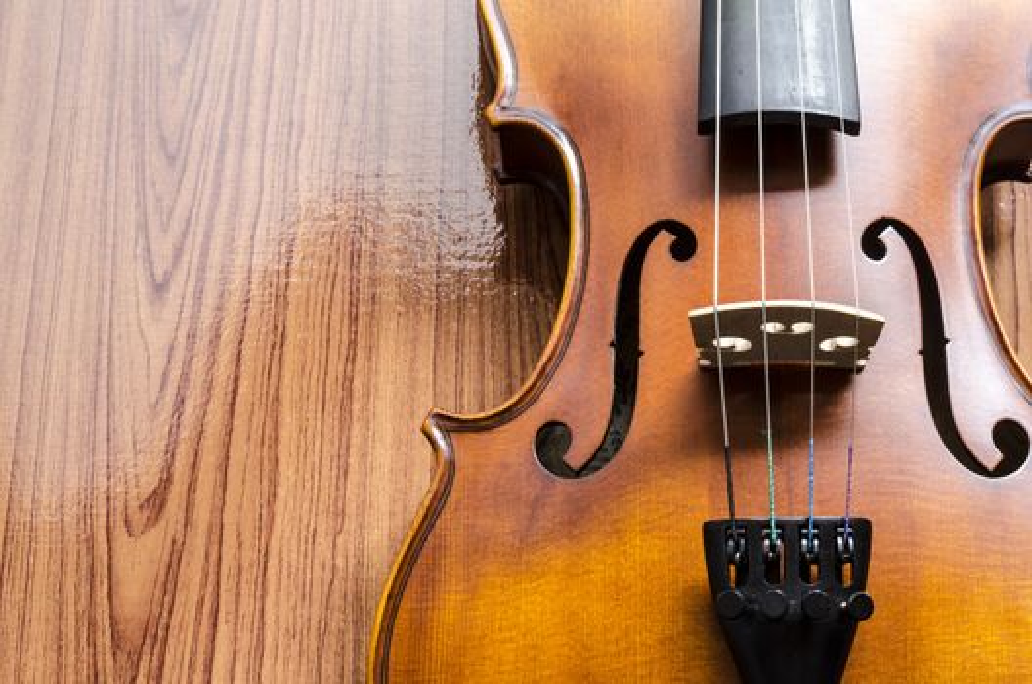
Input: Please, the length of the violin bridge located at (786, 335)?
Options: 1.8 inches | 8.6 inches | 3.9 inches
Output: 1.8 inches
